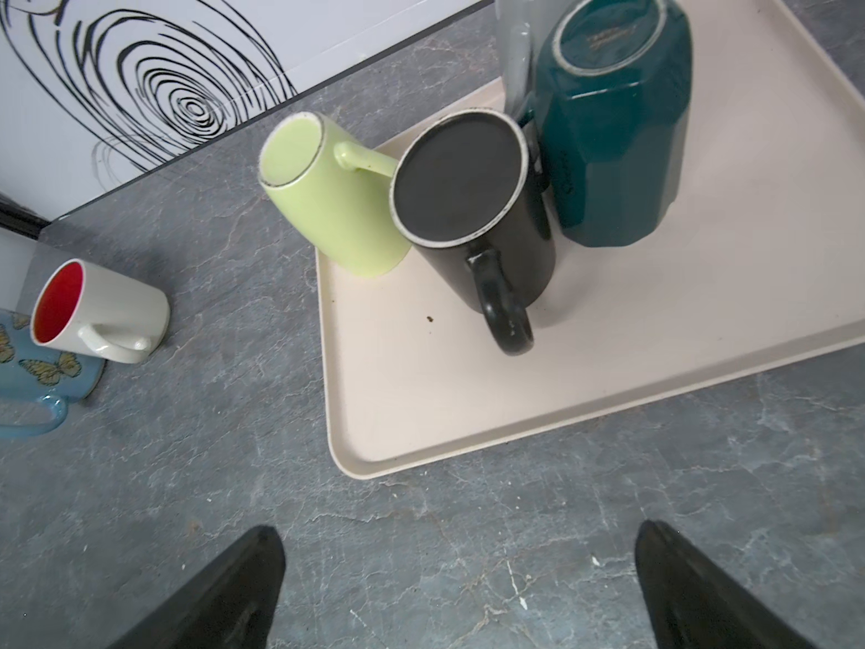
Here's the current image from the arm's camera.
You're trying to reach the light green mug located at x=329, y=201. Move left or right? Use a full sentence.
Relative to the gripper, the light green mug located at x=329, y=201 is on the left.
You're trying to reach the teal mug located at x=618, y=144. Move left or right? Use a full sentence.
Relative to the gripper, the teal mug located at x=618, y=144 is on the right.
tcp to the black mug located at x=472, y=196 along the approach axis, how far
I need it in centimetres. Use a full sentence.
The fingertips would draw level with the black mug located at x=472, y=196 after a forward move of 13.5 centimetres.
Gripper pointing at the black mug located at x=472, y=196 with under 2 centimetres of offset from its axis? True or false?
False.
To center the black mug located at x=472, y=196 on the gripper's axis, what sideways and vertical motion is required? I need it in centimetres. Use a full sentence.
The alignment correction needed for the black mug located at x=472, y=196 in the tool frame is 0.5 centimetres to the right and 6.1 centimetres up.
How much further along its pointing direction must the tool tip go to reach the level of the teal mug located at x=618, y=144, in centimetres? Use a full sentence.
The approach-axis offset between the TCP and the teal mug located at x=618, y=144 is 13.3 centimetres.
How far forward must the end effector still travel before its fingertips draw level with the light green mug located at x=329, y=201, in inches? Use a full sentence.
The along-axis distance from the fingertips to the light green mug located at x=329, y=201 works out to 7.6 inches.
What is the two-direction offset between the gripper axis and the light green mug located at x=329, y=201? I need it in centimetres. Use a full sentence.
The sideways and vertical offset from the gripper's axis to the light green mug located at x=329, y=201 is 8.8 centimetres to the left and 4.9 centimetres up.
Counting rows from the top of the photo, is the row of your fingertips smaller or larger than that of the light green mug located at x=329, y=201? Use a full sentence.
The row number is larger for the fingertips.
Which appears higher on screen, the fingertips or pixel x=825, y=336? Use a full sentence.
In the frame, pixel x=825, y=336 appears higher than the fingertips.
